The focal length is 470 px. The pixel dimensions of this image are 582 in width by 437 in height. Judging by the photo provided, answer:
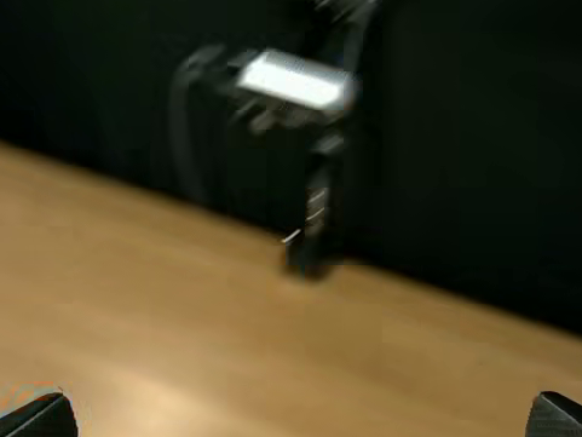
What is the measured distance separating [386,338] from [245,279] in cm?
17.5

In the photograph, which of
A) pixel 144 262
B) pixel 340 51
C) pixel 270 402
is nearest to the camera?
pixel 270 402

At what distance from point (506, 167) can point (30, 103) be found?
0.747 meters

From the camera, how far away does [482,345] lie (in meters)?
0.493

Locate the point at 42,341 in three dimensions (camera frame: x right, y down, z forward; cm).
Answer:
(-25.9, 12.9, 48.3)

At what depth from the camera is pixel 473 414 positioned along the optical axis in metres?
0.437

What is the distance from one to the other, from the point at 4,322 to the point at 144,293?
0.488 ft

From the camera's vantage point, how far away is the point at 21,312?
0.508m

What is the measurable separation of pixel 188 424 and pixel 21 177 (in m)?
0.454

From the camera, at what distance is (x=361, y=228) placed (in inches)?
26.95

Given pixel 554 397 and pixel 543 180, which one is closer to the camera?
pixel 554 397

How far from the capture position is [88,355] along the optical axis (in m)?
0.474

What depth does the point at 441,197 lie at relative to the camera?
23.30 inches

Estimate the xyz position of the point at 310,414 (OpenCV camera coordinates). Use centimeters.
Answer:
(1.8, 18.6, 43.4)

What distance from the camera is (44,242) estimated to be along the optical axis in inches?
22.98

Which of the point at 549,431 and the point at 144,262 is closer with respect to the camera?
the point at 549,431

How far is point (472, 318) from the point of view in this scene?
517 millimetres

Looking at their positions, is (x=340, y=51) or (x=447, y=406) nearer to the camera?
(x=447, y=406)

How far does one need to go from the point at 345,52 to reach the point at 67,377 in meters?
0.440

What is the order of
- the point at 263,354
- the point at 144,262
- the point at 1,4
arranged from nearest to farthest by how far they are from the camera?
the point at 263,354, the point at 144,262, the point at 1,4

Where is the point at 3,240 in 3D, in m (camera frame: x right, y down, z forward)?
(-0.359, 0.028, 0.585)

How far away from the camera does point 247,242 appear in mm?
592

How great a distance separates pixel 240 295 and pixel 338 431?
0.185m
